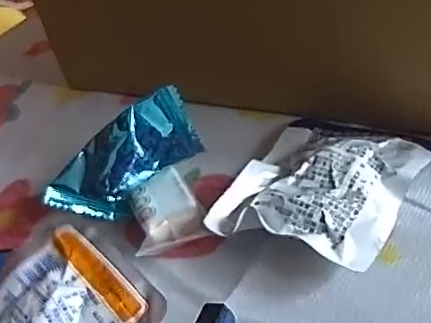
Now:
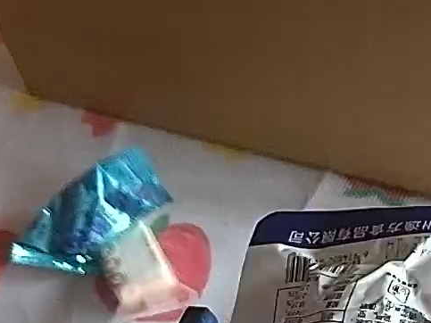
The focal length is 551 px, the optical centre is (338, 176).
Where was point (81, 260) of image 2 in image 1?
[112, 200]
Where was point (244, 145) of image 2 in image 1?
[273, 107]
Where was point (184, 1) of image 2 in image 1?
out of view
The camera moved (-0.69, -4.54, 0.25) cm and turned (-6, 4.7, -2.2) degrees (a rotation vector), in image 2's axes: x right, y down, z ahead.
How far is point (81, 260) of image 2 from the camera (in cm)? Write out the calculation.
Same point in image 1: (112, 200)
Lens distortion: too large to triangulate
Depth ≈ 18.9 cm
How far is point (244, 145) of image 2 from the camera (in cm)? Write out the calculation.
Same point in image 1: (273, 107)
Lens distortion: small
Corrected for the turn = (273, 107) rotated by (6, -4.7, 2.2) degrees = (229, 43)
Shift in y = 43 − 145 = -102 px
Pixels from centre = 43 − 176 = -133 px
Depth = (focal length × move down − pixels from centre × move ahead) / shift = (551 × (-4.54) − (-133) × 0.25) / (-102) = (-2501.54 − (-33.25)) / (-102) = -2468.29 / (-102) = 24.2 cm
